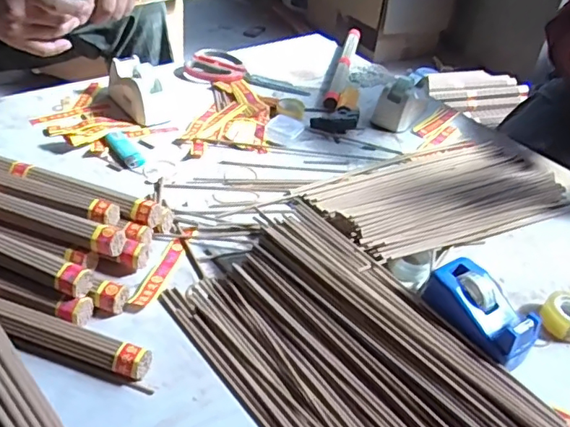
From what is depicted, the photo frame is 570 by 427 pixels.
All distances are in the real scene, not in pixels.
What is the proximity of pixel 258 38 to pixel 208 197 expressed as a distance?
159.6 cm

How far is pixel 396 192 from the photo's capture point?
634mm

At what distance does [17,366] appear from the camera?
24.9 centimetres

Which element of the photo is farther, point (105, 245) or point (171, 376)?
point (105, 245)

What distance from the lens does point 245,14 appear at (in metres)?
2.34

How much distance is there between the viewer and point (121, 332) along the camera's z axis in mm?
467

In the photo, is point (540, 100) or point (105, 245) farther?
point (540, 100)

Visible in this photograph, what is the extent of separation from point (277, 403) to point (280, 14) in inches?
88.11

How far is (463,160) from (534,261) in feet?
0.59

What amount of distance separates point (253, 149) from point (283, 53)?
399mm

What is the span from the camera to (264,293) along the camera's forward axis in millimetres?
499

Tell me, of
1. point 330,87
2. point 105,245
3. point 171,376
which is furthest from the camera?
point 330,87

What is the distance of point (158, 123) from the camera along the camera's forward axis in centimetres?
73.6

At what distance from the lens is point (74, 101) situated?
763 millimetres

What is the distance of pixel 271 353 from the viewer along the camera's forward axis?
0.45m

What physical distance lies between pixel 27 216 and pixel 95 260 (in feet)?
0.24

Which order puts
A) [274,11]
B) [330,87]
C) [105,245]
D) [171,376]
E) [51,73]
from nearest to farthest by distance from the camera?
[171,376] < [105,245] < [330,87] < [51,73] < [274,11]

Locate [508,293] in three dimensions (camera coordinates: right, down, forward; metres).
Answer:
(0.233, 0.083, 0.557)

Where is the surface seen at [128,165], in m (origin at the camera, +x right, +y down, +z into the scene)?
(-0.192, -0.059, 0.652)

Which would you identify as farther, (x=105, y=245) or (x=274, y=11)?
(x=274, y=11)

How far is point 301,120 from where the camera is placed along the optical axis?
0.77m

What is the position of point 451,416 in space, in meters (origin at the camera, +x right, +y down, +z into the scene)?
(0.125, 0.154, 0.403)

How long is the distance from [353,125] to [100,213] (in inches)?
16.01
